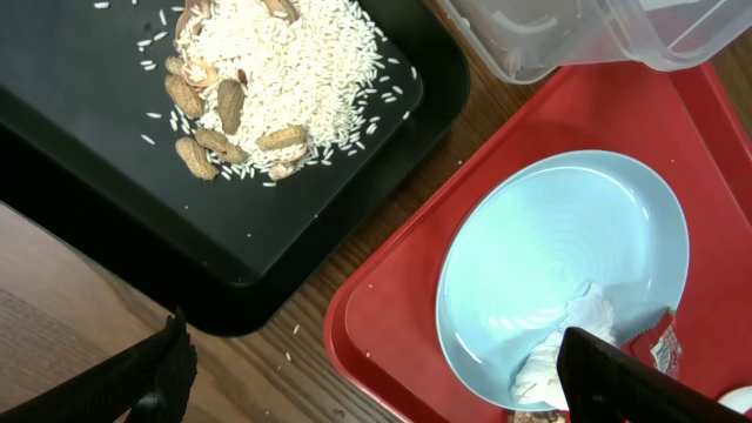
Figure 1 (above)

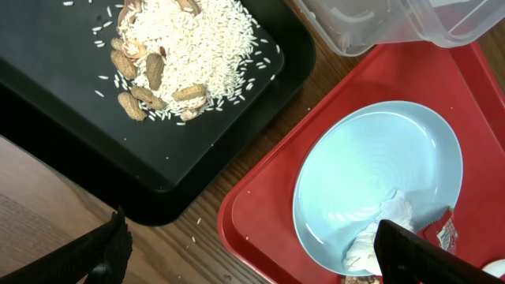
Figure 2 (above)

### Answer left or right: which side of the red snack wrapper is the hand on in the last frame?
left

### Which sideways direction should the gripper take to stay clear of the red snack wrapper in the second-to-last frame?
left

